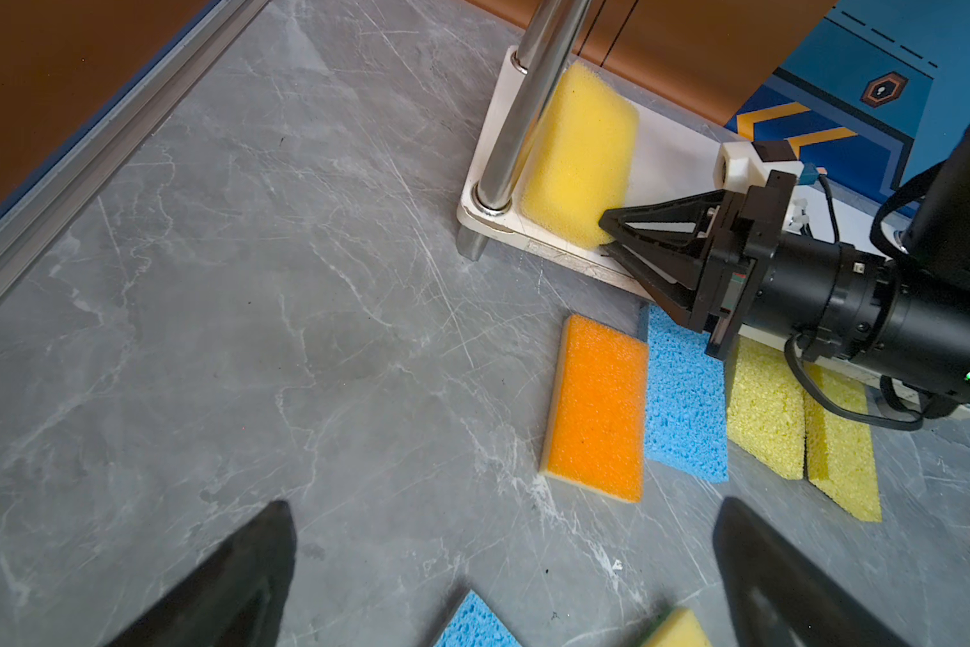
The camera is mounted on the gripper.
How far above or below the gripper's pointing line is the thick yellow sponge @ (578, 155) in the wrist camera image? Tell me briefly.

0.9 inches up relative to the gripper axis.

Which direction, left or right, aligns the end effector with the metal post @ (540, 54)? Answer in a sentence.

It's right for the metal post @ (540, 54).

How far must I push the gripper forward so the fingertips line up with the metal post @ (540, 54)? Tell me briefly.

6.8 inches in the pointing direction.

